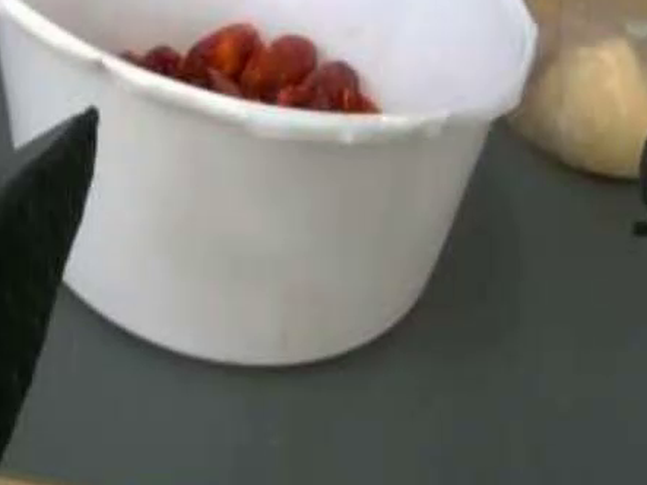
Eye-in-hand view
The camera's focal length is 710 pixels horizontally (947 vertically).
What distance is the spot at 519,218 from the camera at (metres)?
~0.375 m
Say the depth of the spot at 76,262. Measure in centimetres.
~26.1 cm
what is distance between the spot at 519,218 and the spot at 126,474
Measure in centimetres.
~23.0 cm
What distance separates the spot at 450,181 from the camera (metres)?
~0.254 m
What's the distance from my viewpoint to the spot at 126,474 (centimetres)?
~23.0 cm
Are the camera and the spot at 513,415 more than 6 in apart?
Yes
